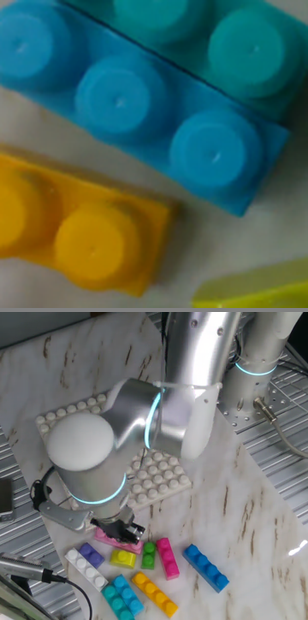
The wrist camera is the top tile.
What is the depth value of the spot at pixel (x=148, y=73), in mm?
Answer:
260 mm
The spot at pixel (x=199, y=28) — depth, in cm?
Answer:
26.4 cm
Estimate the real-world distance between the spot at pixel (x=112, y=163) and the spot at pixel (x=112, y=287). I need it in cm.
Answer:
4.8 cm
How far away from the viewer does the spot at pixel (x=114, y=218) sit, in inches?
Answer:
11.1 in
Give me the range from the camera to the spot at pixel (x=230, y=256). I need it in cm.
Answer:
31.3 cm
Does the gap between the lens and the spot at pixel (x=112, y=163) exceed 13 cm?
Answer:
yep
